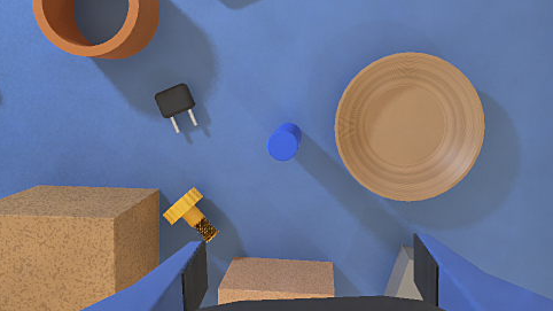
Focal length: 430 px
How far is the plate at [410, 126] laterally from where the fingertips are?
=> 10.1 cm right
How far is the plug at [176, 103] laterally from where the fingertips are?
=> 12.5 cm left
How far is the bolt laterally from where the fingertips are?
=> 11.1 cm left
